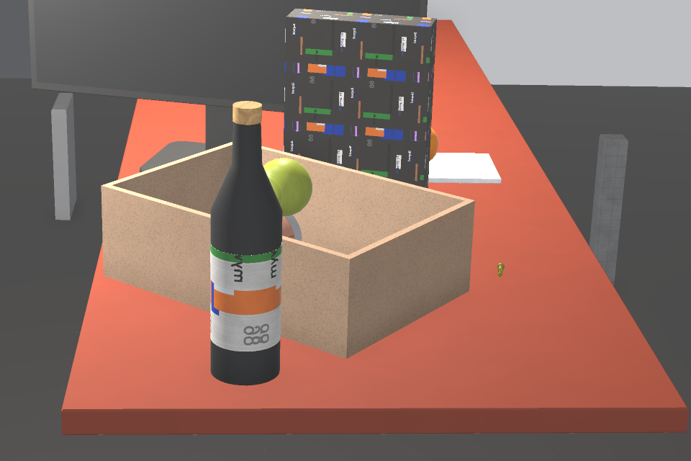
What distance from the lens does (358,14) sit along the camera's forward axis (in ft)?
6.455

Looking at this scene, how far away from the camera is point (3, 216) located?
4827 mm

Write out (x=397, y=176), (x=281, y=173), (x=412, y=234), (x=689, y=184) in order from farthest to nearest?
1. (x=689, y=184)
2. (x=397, y=176)
3. (x=281, y=173)
4. (x=412, y=234)

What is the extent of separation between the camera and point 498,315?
1805mm

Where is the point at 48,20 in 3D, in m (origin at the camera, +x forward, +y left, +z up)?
(2.294, 0.455, 0.322)

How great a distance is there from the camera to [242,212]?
5.063ft

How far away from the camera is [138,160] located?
7.653 feet

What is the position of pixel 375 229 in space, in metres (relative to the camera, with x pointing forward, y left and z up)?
(1.928, -0.038, 0.001)

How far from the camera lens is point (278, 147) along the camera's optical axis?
2423 mm

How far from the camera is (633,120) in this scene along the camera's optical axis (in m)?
6.122

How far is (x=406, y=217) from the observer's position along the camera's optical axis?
6.211ft

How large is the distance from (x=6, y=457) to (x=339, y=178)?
5.589ft

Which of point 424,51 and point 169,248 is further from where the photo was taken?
point 424,51

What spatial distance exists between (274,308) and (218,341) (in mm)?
71

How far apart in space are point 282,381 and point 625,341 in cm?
41.5

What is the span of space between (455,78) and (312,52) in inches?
37.75

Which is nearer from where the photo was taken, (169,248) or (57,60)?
(169,248)

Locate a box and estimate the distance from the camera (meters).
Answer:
[360,91], 1.958 meters
